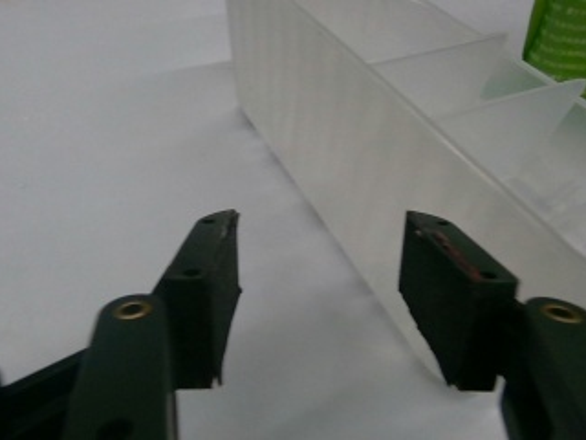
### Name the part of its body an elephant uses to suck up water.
Its trunk

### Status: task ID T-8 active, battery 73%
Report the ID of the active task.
T-8

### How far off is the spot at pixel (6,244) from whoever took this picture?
around 17.2cm

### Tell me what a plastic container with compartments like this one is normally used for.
Storing and sorting items

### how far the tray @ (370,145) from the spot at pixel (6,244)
around 16.3cm

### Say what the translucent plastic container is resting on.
The translucent container is on a white surface.

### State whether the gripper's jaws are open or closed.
Open

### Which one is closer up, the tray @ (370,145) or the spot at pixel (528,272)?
the spot at pixel (528,272)

